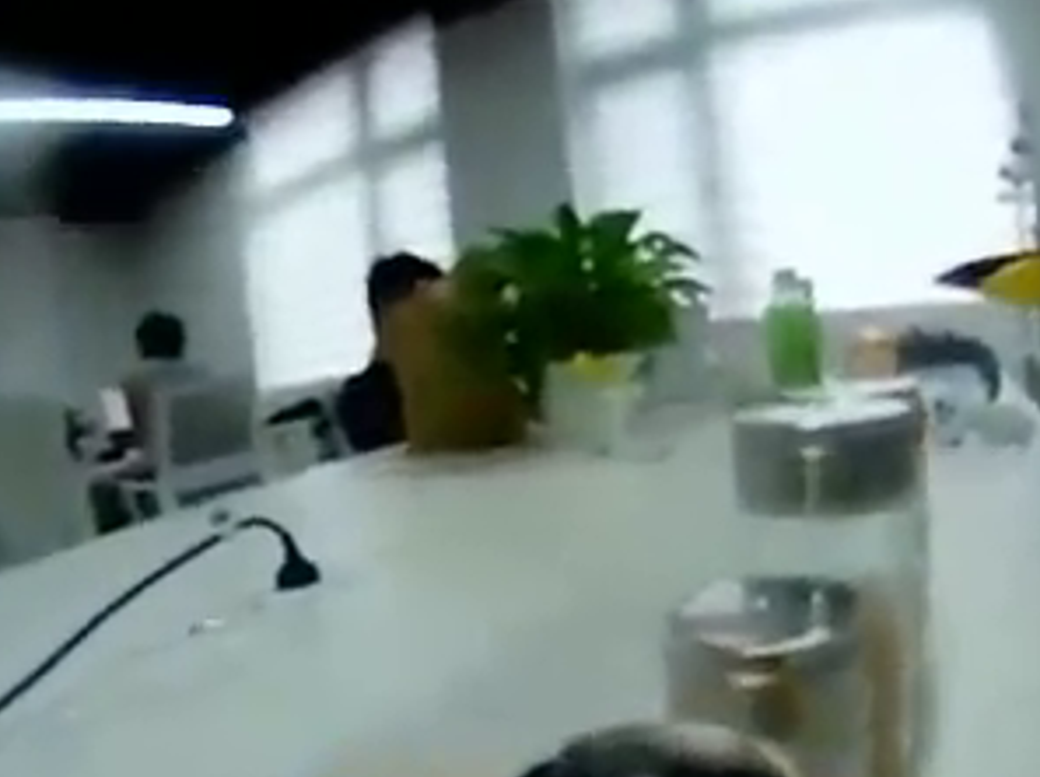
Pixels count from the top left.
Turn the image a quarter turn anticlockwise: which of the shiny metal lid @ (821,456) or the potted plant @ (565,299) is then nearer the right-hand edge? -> The shiny metal lid
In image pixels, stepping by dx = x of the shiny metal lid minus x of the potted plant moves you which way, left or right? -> Right
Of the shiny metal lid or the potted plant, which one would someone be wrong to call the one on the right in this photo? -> The potted plant
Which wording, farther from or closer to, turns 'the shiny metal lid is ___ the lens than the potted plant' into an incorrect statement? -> Farther from
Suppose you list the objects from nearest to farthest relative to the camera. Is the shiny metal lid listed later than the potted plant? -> No
